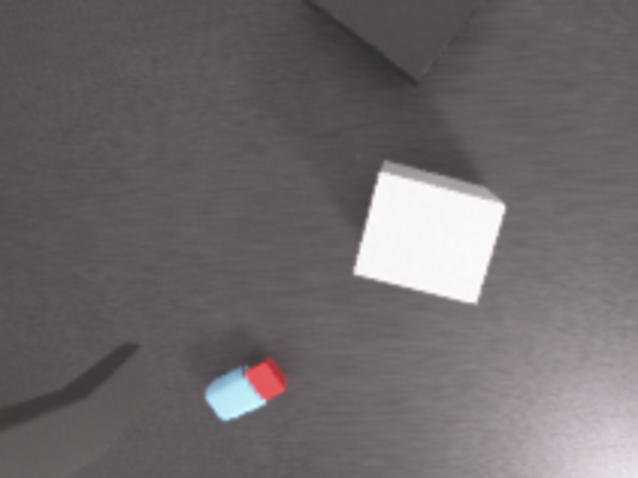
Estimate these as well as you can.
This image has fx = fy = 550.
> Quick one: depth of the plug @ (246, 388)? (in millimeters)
264 mm
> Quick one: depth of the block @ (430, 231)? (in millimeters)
198 mm
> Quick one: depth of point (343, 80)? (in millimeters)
237 mm
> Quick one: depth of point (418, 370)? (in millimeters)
263 mm
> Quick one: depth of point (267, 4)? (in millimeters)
234 mm
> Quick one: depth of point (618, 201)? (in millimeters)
229 mm
